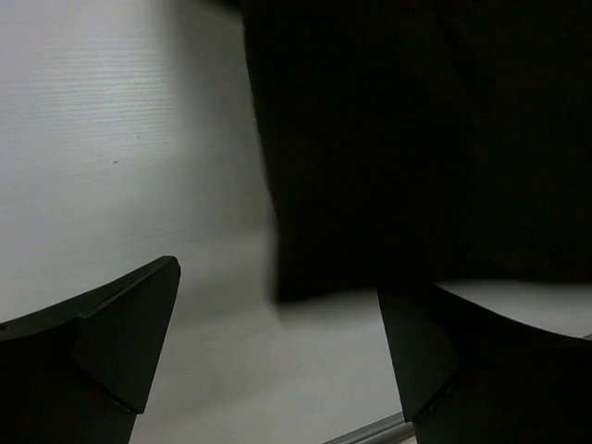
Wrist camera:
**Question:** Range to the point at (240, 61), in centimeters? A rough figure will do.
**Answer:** Its depth is about 29 cm.

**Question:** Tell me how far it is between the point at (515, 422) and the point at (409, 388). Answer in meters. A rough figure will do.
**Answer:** Roughly 0.05 m in a straight line.

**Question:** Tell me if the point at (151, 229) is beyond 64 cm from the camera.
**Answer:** no

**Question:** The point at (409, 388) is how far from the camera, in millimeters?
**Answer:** That's 111 mm.

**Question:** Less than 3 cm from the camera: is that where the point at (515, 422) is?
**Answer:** no

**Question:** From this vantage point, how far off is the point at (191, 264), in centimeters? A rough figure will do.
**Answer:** Close to 29 cm.

